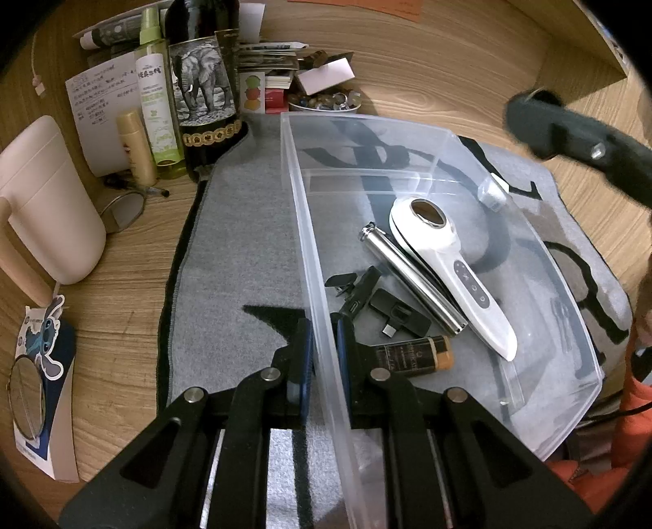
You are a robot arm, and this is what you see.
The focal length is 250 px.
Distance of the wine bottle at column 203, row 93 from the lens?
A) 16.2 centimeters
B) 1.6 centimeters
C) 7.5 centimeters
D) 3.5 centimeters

A

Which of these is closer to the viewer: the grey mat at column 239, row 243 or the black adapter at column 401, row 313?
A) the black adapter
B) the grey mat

A

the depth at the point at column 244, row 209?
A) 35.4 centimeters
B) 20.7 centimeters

B

